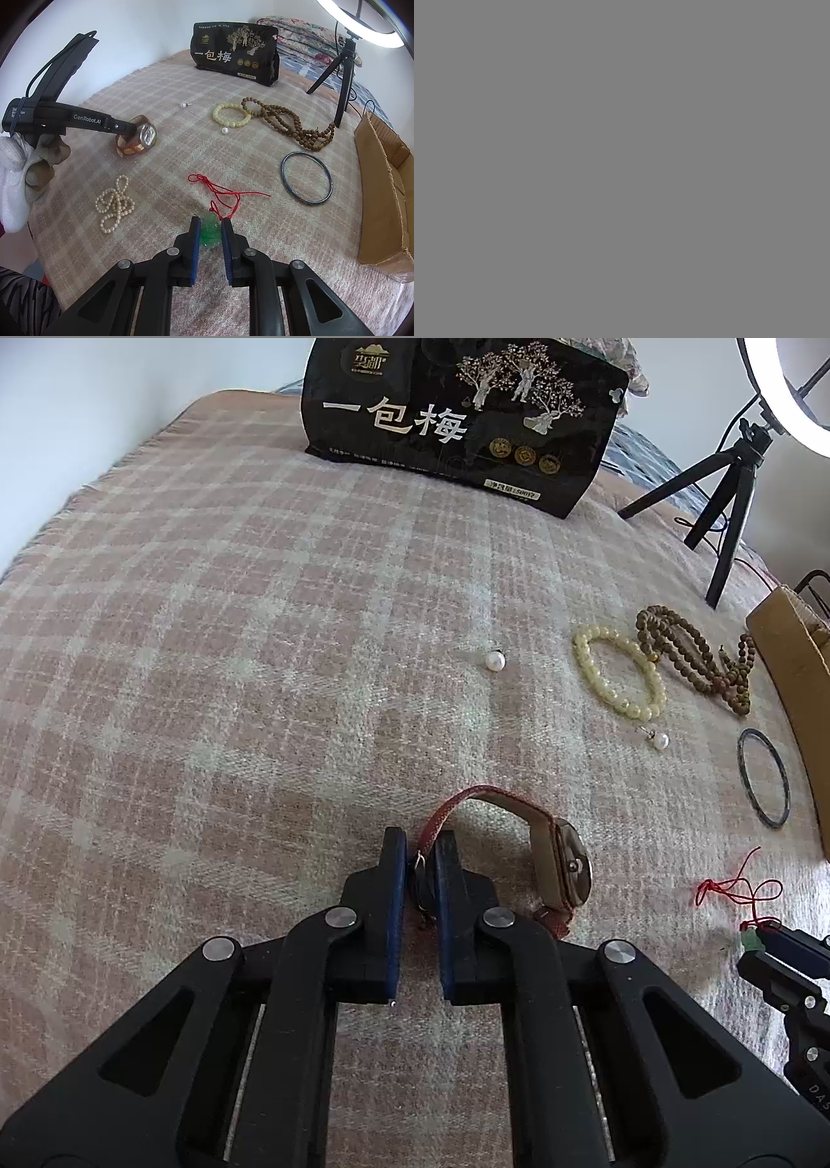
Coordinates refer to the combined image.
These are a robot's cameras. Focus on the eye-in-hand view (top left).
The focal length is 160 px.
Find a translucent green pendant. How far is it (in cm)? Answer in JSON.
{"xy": [210, 228], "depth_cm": 12.0}
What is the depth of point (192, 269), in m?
0.07
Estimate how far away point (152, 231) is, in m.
0.13
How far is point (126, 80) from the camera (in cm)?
36.4
